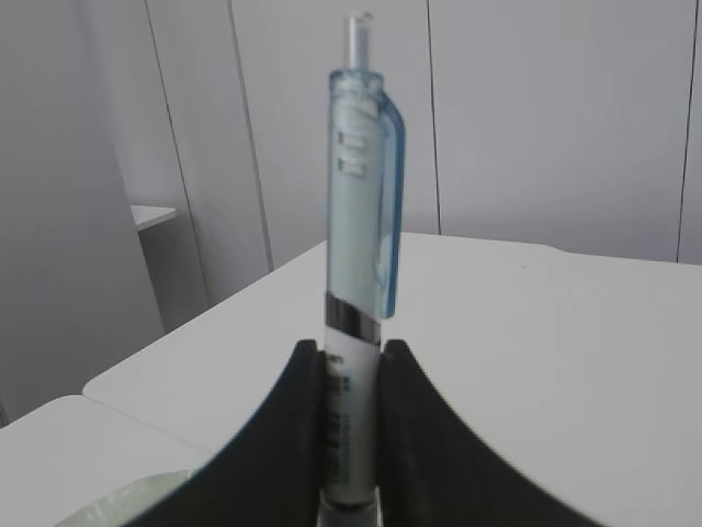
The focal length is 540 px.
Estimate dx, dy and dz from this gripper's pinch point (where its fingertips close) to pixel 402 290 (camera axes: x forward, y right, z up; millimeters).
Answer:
(684, 74, -46)

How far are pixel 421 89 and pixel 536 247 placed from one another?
1.126 feet

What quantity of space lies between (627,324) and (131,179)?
1563 mm

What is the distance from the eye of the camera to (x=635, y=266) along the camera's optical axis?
0.77 metres

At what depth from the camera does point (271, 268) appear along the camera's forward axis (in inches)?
55.16

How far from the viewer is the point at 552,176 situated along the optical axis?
887 mm

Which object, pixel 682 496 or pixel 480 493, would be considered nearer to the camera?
pixel 480 493

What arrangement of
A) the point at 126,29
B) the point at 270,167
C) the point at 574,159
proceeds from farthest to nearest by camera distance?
the point at 126,29 → the point at 270,167 → the point at 574,159

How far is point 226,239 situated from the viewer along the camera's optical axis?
4.988 feet

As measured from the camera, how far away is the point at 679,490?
16.27 inches

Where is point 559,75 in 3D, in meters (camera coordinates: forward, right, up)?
(0.827, 0.316, 0.255)

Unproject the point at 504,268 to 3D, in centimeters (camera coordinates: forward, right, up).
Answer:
(82.6, 23.1, -4.0)

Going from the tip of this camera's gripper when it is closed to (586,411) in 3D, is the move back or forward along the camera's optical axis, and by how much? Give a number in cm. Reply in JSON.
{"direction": "forward", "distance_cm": 38.9}

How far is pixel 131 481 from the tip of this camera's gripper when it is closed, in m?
0.48

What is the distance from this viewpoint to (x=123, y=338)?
145.0cm

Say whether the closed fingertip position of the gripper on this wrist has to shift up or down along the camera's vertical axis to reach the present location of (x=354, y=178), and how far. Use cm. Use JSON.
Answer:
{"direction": "up", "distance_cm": 3.8}

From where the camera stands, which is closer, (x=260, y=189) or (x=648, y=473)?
(x=648, y=473)

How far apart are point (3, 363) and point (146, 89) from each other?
0.81 metres

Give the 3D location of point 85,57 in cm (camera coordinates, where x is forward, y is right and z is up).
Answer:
(129.5, -64.0, 44.1)

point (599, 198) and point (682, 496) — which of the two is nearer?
point (682, 496)

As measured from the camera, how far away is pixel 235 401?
1.971ft

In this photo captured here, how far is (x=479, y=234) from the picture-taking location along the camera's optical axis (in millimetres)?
999

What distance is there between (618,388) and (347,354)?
51.7cm

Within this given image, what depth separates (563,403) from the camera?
0.53 meters

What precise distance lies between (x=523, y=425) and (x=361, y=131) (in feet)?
1.55

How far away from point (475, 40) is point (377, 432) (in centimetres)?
88.0

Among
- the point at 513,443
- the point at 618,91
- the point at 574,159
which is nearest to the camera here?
the point at 513,443
